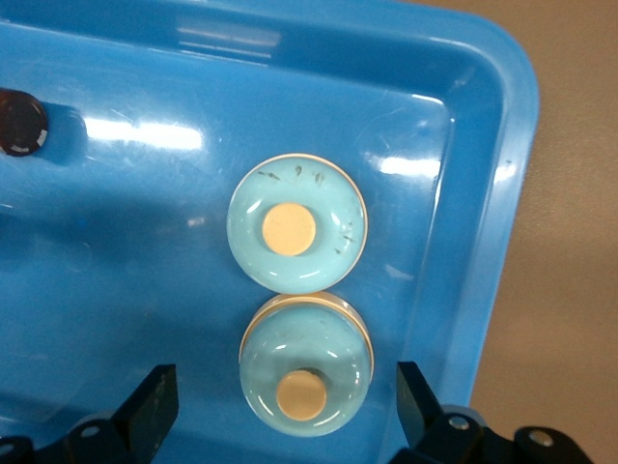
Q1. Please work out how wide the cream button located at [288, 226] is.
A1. approx. 2.0 cm

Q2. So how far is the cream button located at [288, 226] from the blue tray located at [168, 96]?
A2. approx. 9.6 cm

